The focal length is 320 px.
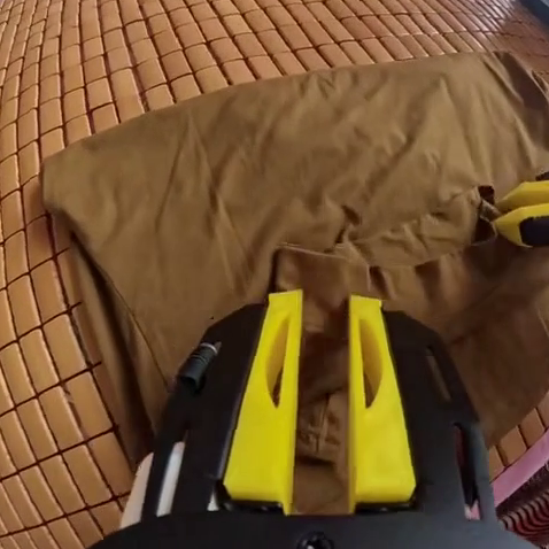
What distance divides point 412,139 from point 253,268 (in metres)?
0.176

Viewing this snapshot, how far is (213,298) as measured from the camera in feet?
0.724

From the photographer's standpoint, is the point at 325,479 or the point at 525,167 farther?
the point at 525,167

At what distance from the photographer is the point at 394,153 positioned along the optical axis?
24.6cm

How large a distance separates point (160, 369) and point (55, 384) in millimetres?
86

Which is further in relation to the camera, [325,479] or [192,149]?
[192,149]

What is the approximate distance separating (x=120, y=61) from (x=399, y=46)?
30.8 centimetres

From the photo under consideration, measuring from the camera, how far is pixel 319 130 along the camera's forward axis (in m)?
0.258

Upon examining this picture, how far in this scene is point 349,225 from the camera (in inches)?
9.18

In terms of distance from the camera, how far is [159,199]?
0.238 m

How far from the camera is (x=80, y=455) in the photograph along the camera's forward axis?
7.49 inches

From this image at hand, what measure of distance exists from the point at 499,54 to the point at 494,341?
352 millimetres

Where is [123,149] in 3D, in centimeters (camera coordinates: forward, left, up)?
(24.3, 12.6, 10.1)

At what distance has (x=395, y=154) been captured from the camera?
24.5 centimetres

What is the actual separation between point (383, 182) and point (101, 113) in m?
0.262

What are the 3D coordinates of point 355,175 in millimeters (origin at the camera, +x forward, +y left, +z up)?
(244, -62, 79)

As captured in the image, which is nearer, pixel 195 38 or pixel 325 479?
pixel 325 479

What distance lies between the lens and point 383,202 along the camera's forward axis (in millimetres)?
236

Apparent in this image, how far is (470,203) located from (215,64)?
0.274 m

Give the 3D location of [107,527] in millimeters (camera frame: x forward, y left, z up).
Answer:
(176, 131, -178)

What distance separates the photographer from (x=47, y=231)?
0.745 ft
